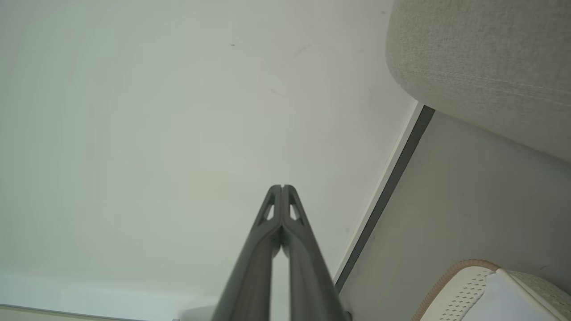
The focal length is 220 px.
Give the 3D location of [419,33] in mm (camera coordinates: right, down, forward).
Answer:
(158, -170, 245)

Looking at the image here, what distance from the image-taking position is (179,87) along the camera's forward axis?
557mm

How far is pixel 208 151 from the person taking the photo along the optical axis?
650 mm

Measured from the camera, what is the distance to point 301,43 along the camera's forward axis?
0.525 m

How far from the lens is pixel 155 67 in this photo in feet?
1.744

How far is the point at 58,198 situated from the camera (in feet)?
2.265

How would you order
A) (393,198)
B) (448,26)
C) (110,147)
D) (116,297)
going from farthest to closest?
(116,297)
(393,198)
(110,147)
(448,26)

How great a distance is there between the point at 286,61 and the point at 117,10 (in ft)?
1.315

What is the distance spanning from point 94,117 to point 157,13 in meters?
0.331

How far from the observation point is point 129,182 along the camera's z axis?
682 millimetres

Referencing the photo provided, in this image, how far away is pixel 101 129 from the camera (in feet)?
1.950

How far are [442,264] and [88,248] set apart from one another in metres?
1.189

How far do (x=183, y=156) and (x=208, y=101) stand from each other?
188 millimetres

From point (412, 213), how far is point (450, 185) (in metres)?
0.151

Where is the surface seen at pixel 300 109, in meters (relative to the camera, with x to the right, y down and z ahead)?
(0.044, -0.193, 0.604)

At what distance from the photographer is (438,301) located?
393 millimetres

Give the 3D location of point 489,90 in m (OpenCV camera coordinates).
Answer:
(0.187, -0.080, 0.188)

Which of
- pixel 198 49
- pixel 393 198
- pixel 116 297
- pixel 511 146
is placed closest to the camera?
pixel 511 146

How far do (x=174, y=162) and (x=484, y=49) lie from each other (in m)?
0.706

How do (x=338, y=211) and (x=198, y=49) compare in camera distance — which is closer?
(x=198, y=49)

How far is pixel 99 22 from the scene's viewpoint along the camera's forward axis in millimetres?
473

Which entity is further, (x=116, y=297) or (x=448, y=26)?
(x=116, y=297)

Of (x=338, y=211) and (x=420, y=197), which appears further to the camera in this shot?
(x=338, y=211)
